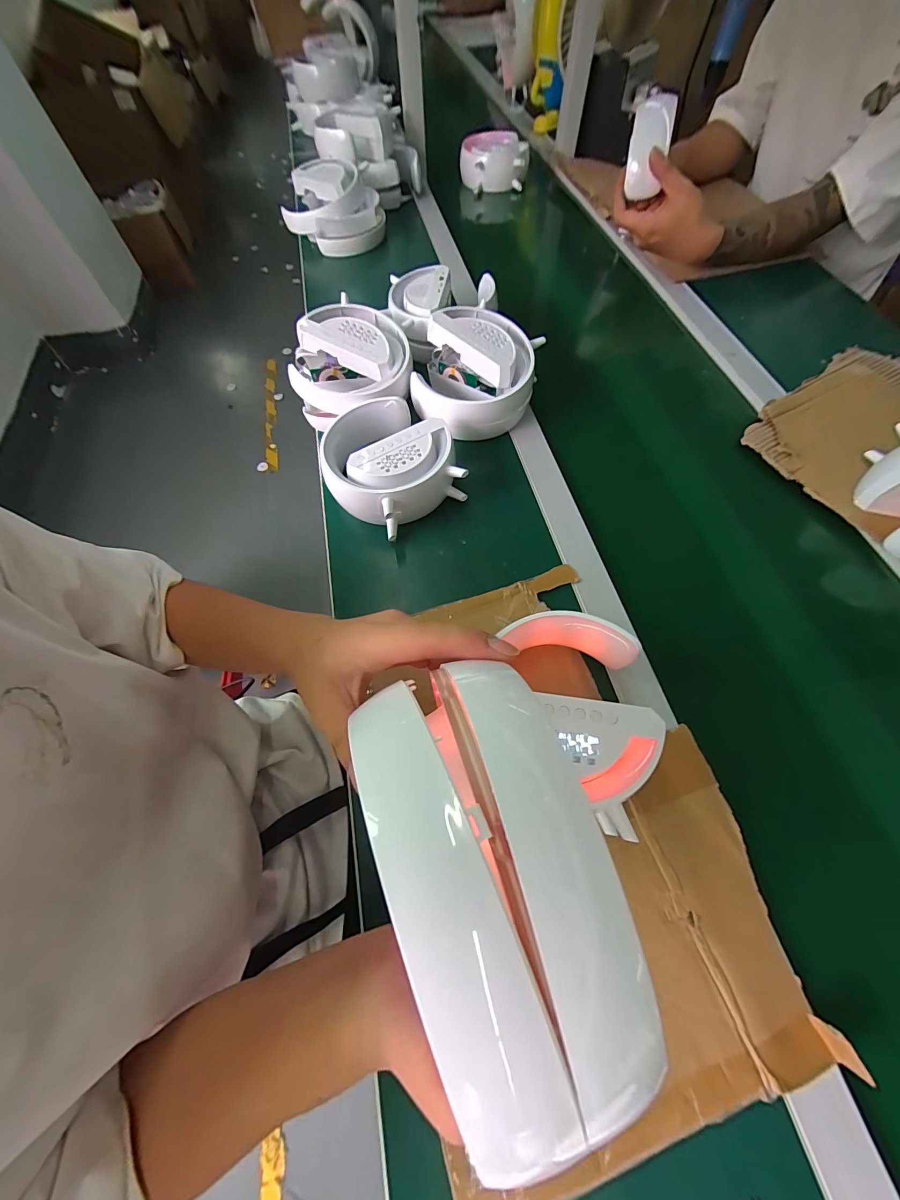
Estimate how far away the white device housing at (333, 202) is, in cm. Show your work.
Opposite edges: (280, 209), (383, 209)
Physical span ~ 19.4 cm
Span in pixels = 383 - 280 = 103 px
Focal length ~ 400 px
Distance from the camera = focal length * physical span / span in pixels = 400 * 19.4 / 103 = 75.3 cm
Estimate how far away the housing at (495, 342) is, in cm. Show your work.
Opposite edges: (472, 306), (472, 442)
Physical span ~ 17.3 cm
Span in pixels = 442 - 306 = 136 px
Distance from the camera = focal length * physical span / span in pixels = 400 * 17.3 / 136 = 50.9 cm
